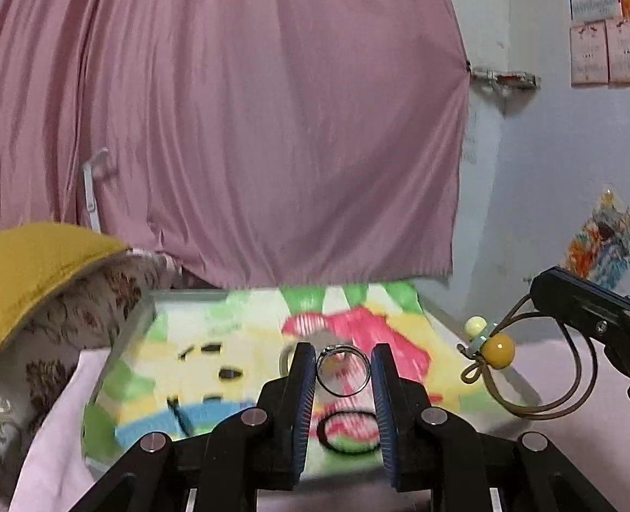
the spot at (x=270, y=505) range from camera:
16.5 cm.
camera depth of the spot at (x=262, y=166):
121.6 cm.
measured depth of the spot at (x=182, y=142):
115.9 cm.
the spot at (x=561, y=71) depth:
90.0 cm.
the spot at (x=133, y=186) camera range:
119.8 cm.
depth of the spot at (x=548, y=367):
32.2 cm.
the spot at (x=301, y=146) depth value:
119.8 cm.
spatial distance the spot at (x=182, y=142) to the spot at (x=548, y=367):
129.3 cm.
